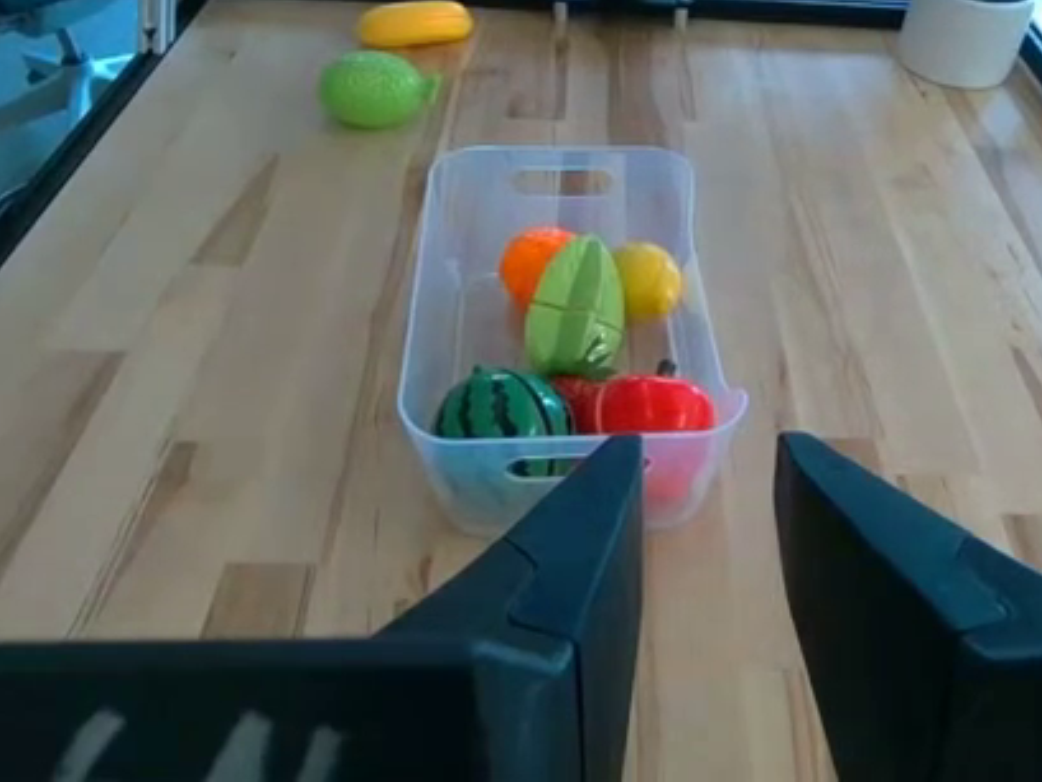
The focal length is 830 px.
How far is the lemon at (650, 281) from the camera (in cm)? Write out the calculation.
True size ≈ 3.9 cm
Endpoints: (642, 242), (658, 317)
Size in pixels = √((658 − 642)² + (317 − 242)²) = 77 px
Distance = focal length × true size / size in pixels = 830 × 3.9 / 77 = 42.0 cm
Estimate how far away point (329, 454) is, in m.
0.39
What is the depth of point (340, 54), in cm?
64.2
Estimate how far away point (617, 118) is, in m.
0.62
